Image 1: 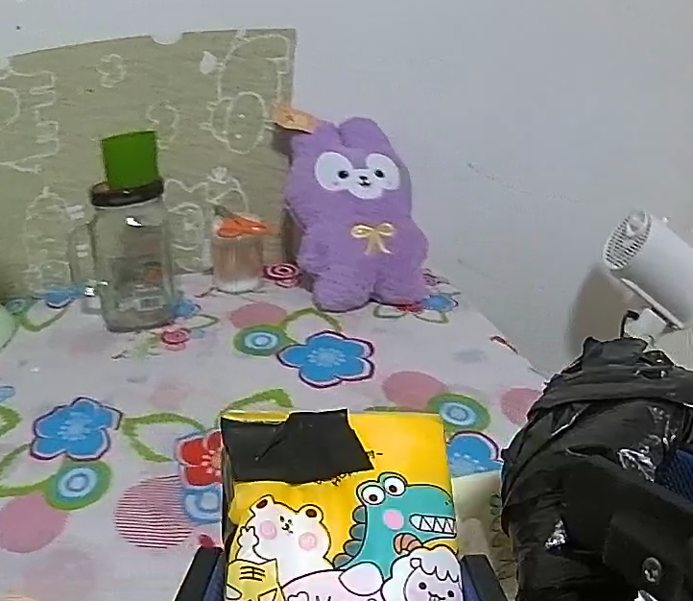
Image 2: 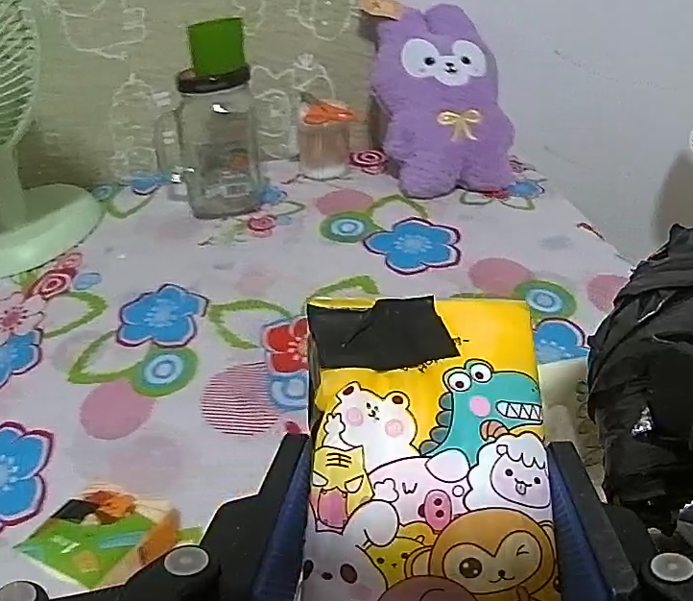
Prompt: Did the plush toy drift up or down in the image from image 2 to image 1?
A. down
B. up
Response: A.

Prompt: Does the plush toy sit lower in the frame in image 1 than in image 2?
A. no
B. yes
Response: B.

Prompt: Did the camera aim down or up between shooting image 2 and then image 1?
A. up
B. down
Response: A.

